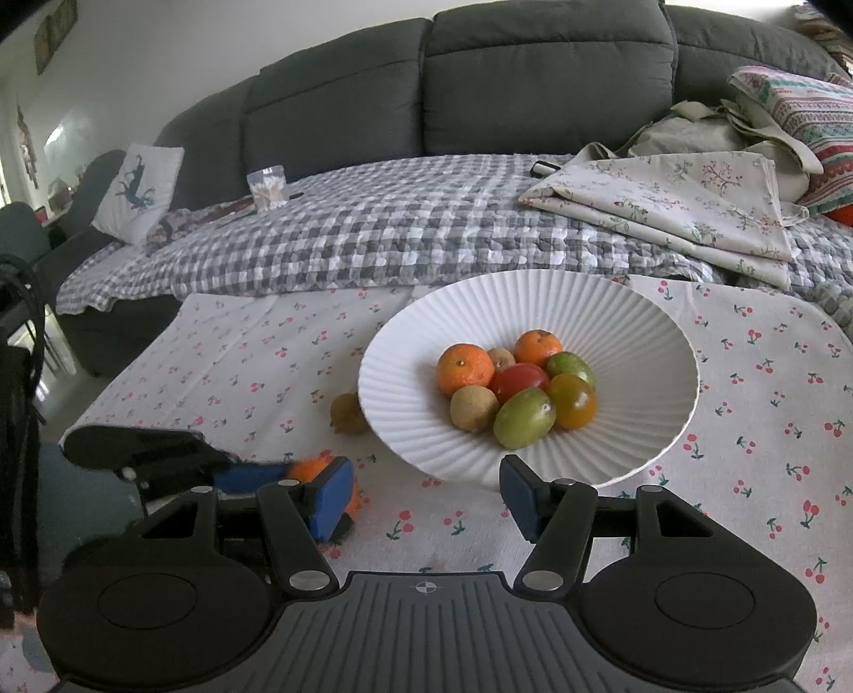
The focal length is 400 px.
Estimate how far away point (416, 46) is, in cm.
75.2
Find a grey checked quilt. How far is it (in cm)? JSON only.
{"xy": [431, 220], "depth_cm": 42.5}
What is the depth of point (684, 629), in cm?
3.9
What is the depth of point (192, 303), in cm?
51.2
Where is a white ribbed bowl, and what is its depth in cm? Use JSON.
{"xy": [641, 359], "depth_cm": 23.4}
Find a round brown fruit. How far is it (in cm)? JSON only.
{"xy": [475, 405], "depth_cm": 21.7}
